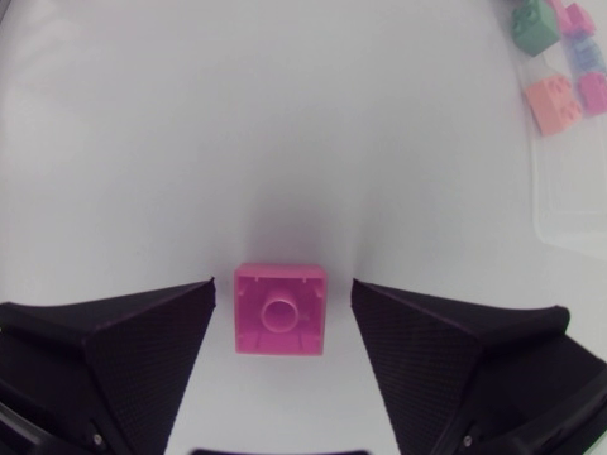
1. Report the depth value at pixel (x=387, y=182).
11.9 cm
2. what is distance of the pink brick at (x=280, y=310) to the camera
10.1 cm
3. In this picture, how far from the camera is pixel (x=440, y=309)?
6.3 cm
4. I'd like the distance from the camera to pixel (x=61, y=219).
10.9 cm
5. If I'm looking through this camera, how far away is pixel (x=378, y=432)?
12.7 cm
